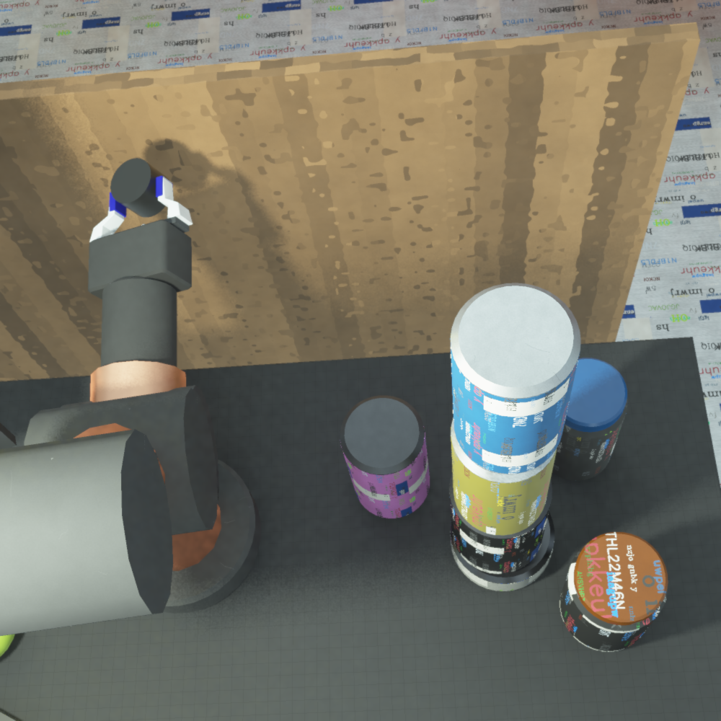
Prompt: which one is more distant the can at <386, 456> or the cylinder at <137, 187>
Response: the cylinder

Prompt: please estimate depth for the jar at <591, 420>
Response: roughly 778 millimeters

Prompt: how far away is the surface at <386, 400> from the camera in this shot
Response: roughly 806 millimeters

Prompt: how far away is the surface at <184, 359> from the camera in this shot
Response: roughly 1425 millimeters

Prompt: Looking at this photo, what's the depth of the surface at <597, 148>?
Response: roughly 1021 millimeters

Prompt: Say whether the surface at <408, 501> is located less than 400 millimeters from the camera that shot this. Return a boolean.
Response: false

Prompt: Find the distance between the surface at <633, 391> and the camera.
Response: roughly 919 millimeters

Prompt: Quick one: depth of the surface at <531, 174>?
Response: roughly 1057 millimeters

